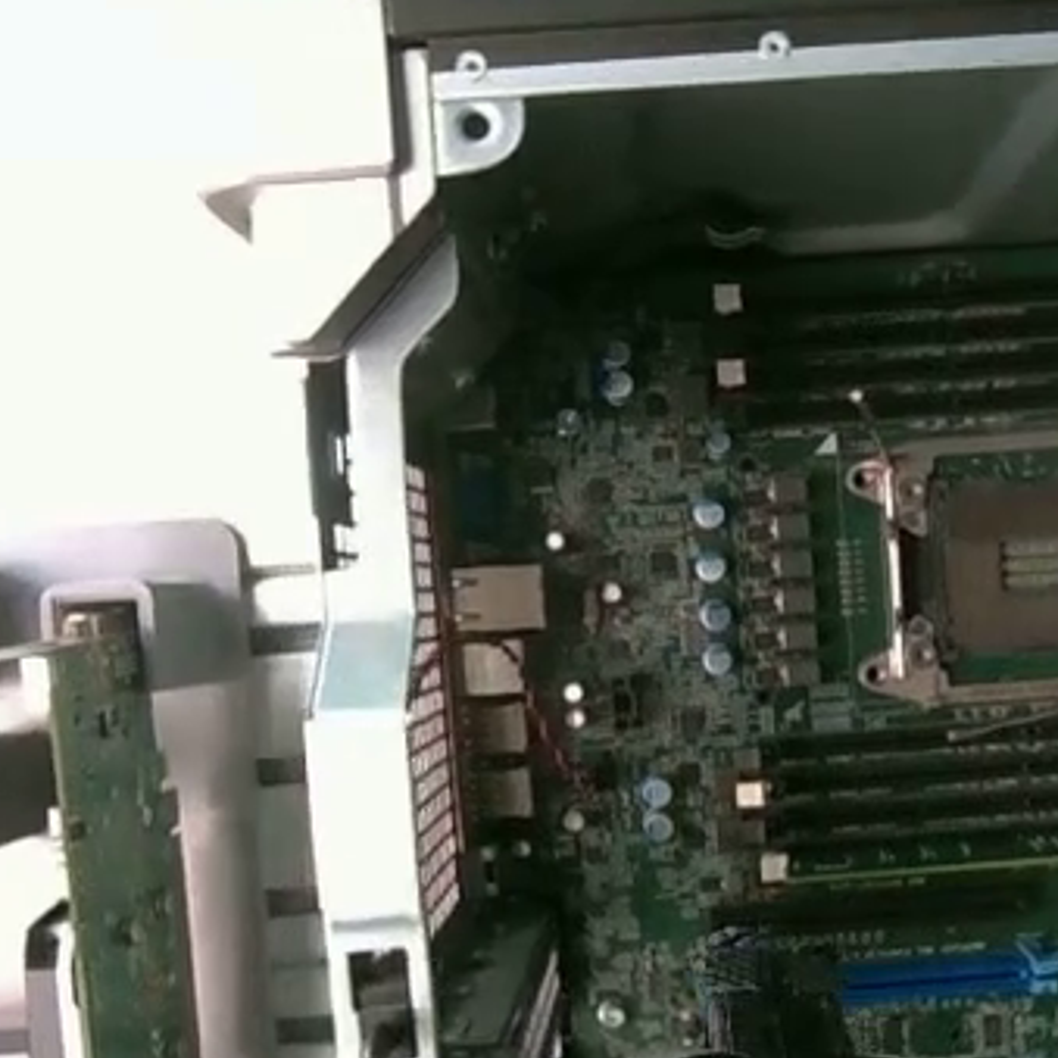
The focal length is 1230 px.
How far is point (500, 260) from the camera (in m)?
0.27
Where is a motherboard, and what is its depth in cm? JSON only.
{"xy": [1000, 631], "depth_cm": 35.2}
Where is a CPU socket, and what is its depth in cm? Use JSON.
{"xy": [1028, 544], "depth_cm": 35.2}
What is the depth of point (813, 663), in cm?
34.8
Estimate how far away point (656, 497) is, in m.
0.35
